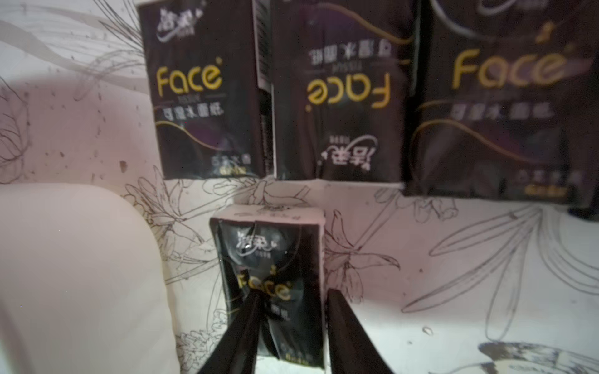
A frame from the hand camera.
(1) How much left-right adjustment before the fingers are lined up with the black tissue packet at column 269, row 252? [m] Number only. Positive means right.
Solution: -0.011
